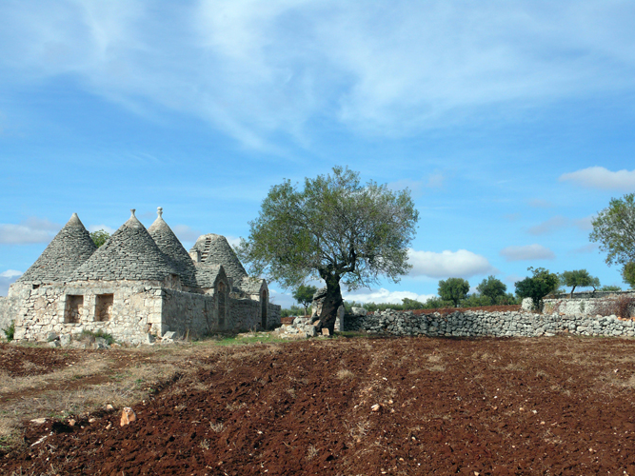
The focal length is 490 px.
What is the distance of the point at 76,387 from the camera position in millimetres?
10106

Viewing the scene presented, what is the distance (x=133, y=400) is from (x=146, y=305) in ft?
28.4

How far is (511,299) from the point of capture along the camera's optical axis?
5662cm

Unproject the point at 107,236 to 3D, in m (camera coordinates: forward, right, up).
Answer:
(38.32, -16.21, 0.10)

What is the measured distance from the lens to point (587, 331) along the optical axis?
23.8 meters

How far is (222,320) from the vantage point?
2343cm

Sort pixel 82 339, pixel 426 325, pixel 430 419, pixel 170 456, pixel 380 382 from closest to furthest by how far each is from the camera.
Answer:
pixel 170 456 < pixel 430 419 < pixel 380 382 < pixel 82 339 < pixel 426 325

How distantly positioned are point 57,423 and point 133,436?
4.17 feet

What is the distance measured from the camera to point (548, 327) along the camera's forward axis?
24420mm

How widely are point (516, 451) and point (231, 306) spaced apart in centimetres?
1895

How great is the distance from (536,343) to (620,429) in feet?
41.9

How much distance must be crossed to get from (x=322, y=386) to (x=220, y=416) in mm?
2704

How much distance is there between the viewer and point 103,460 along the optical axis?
6882 mm

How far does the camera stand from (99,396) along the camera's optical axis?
940 cm

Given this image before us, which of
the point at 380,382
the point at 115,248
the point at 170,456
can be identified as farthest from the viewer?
the point at 115,248

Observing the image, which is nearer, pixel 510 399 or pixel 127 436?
pixel 127 436

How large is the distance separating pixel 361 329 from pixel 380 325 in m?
1.03

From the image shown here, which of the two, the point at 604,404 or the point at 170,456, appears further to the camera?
the point at 604,404

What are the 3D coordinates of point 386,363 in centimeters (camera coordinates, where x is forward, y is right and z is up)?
(1313, 185, -337)

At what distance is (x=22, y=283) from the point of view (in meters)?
22.8

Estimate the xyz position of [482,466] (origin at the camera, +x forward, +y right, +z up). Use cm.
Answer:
(664, 226, -313)

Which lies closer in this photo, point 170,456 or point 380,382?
point 170,456

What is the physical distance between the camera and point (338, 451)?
7.36 metres
